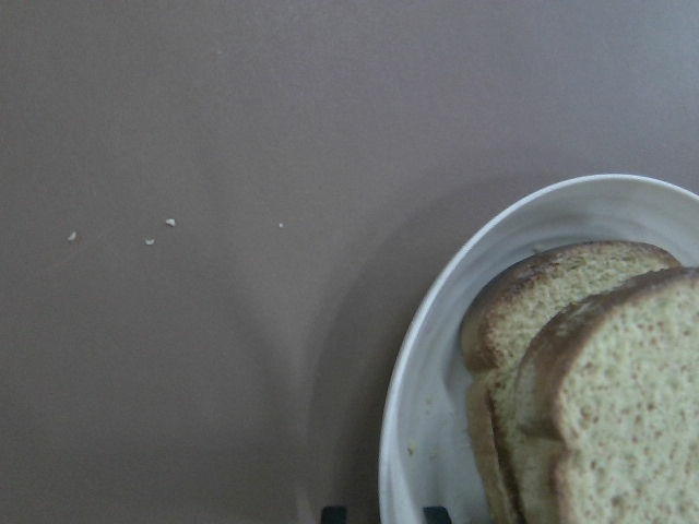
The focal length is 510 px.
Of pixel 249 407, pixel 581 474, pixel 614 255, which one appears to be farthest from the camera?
pixel 614 255

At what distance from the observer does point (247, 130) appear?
17.2 centimetres

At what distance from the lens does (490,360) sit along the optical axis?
0.548ft

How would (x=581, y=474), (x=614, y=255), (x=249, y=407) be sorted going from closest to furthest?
(x=581, y=474) < (x=249, y=407) < (x=614, y=255)

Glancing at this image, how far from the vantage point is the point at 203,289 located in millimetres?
163

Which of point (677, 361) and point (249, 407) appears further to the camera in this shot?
point (249, 407)

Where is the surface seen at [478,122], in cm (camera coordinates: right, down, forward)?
(5.1, -5.6, 20.0)

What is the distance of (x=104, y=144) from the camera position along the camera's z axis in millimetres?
158

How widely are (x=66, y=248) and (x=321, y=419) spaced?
0.096m

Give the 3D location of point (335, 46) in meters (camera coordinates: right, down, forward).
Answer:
(-0.005, -0.080, 0.185)

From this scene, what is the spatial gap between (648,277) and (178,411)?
0.147 metres

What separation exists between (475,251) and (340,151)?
5.9 centimetres

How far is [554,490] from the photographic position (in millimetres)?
132

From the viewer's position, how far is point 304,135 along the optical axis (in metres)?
0.178

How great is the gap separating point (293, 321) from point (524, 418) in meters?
0.078

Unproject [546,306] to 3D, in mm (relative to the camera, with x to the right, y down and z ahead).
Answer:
(68, 14, 175)

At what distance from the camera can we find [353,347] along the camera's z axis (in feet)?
0.577

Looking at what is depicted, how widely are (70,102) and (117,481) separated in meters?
0.116

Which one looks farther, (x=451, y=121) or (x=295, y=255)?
(x=451, y=121)

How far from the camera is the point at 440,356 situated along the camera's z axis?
17.7 centimetres

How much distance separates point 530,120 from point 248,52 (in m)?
0.114

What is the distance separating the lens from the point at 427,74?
7.69 inches

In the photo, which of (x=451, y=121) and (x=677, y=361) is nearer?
(x=677, y=361)
